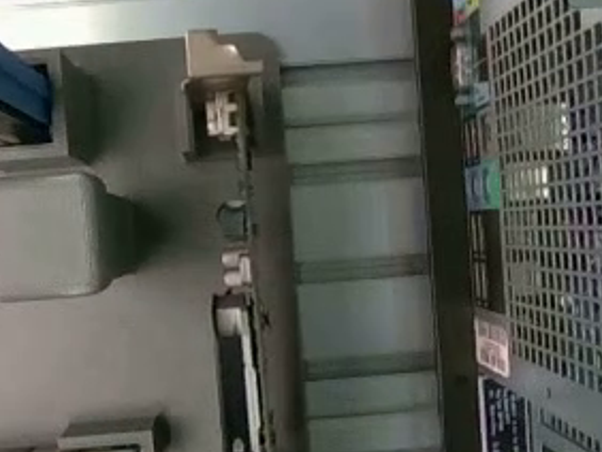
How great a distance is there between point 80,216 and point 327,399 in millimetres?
179

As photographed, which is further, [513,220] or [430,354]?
[430,354]

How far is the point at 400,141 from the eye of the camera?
0.34m

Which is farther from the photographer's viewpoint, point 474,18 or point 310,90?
point 310,90

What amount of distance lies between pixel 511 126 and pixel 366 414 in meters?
0.13

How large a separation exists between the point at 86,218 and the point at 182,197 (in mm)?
142

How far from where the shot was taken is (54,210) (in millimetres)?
192

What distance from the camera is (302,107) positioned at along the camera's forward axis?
1.124 feet

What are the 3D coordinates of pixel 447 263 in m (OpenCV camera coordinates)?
(0.056, 0.015, 0.330)

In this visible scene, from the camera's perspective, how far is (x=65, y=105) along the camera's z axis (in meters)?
0.29

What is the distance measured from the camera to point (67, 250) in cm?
19.2

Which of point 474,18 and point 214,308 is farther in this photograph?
point 474,18

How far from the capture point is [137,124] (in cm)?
33.3

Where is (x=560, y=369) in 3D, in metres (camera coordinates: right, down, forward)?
(0.075, 0.042, 0.247)

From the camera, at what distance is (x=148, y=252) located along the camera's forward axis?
0.33m

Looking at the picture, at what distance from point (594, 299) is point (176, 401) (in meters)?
0.18

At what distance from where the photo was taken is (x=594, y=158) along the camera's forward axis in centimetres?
21.6
